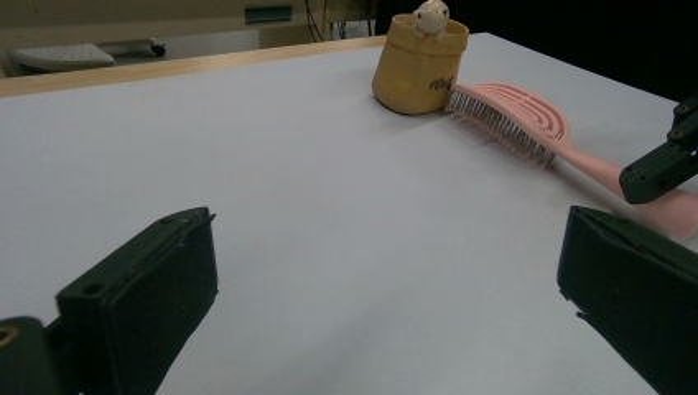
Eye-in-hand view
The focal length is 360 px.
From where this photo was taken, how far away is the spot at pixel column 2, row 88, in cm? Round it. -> 31 cm.
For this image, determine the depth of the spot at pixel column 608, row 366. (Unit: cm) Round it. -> 17 cm.
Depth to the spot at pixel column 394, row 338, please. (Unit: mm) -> 169 mm.
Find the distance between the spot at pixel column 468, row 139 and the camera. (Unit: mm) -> 334 mm.
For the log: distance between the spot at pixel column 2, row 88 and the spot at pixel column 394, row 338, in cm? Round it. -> 39 cm.
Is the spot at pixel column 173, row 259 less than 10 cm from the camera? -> Yes.
